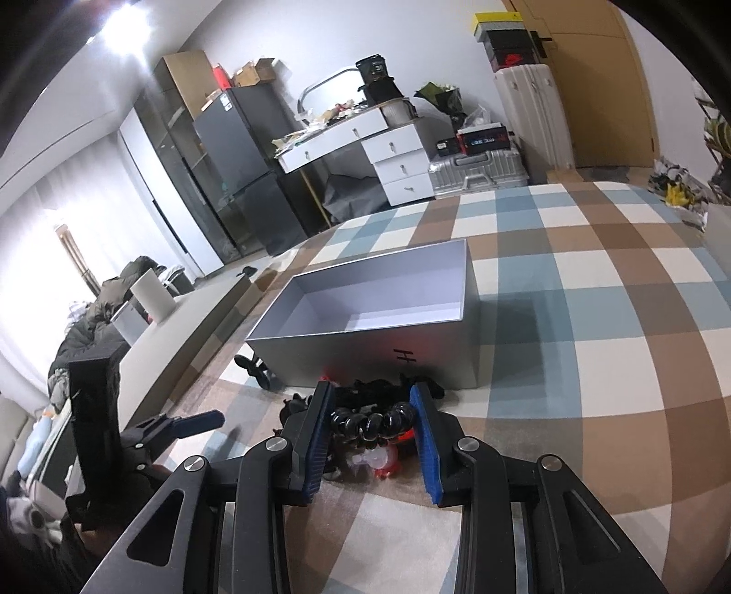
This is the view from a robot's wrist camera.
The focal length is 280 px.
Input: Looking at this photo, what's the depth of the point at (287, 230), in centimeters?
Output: around 206.1 centimeters
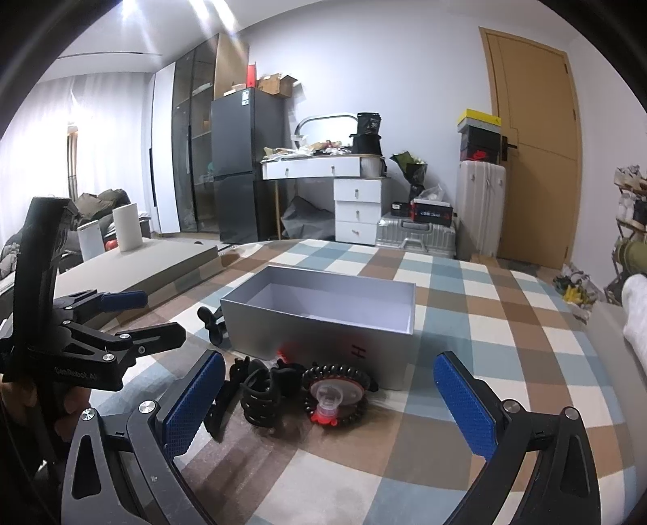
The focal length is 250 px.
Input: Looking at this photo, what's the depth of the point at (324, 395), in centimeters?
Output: around 17.2 centimeters
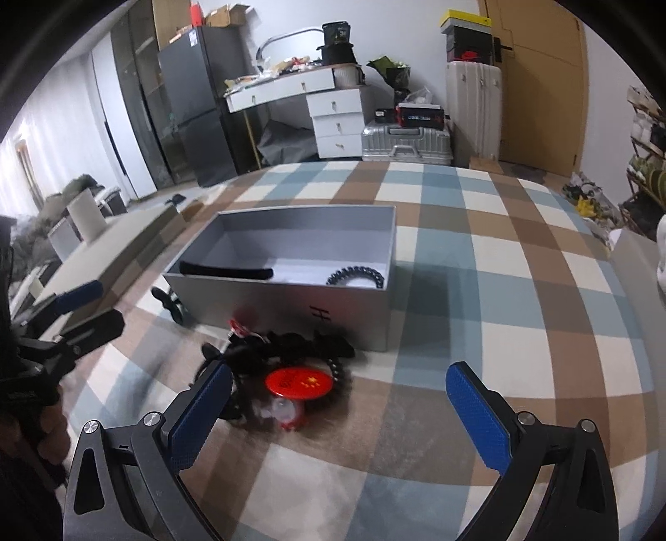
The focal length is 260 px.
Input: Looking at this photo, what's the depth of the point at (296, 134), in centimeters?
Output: around 170.7 centimeters
